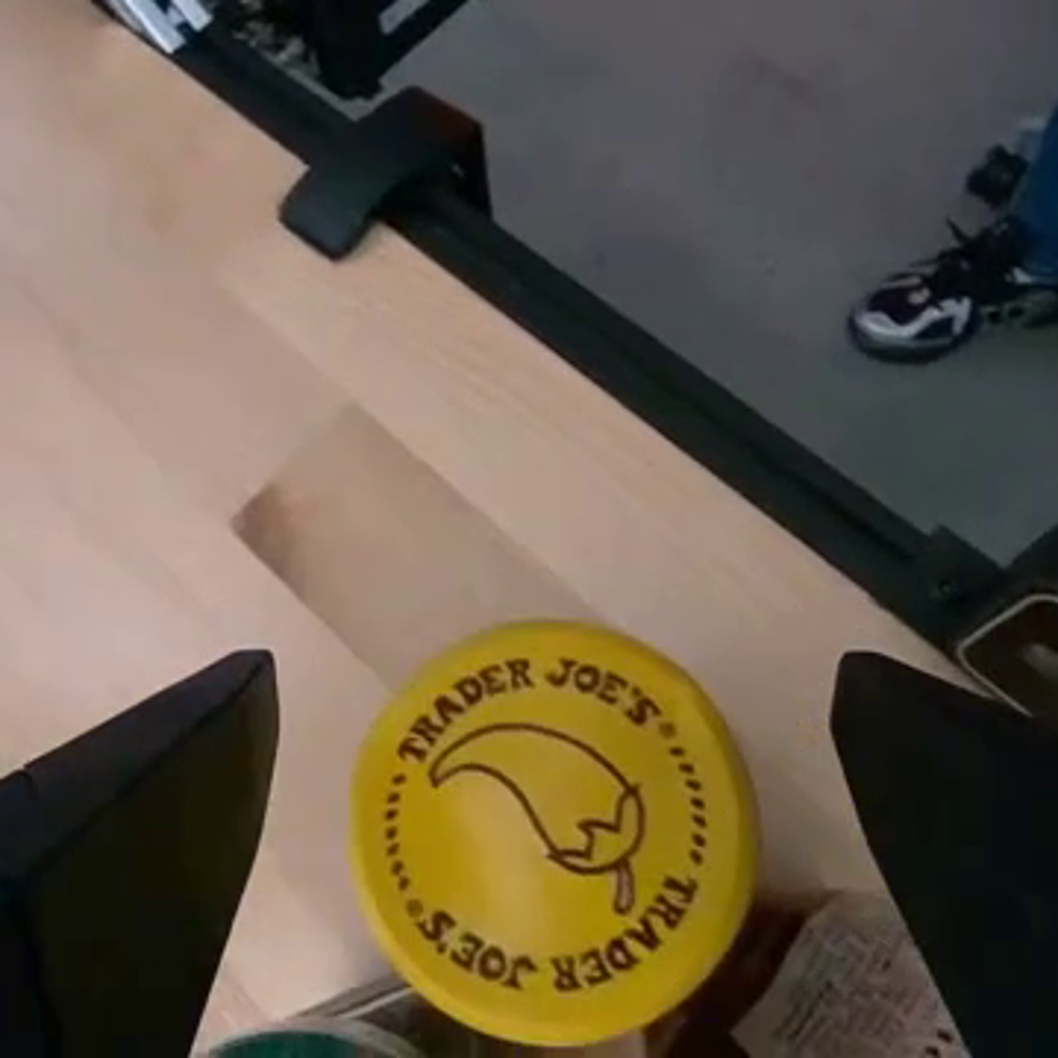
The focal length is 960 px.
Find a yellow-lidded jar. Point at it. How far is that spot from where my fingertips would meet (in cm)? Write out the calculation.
Where the fingertips would meet: at (563, 706), depth ≈ 11.0 cm
Yellow-lidded jar: at (551, 830), depth ≈ 10.8 cm
Ahead = object depth - fingertip depth = 10.8 - 11.0 = -0.2 cm
Right of the fingertips ≈ -0.2 cm
Down from the fingertips ≈ 1.4 cm
Total distance = √(ahead² + right² + down²) = √((-0.2)² + (-0.2)² + 1.4²) = 1.4 cm
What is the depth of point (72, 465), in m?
0.260
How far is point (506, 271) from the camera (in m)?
0.261
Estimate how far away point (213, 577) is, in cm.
24.3
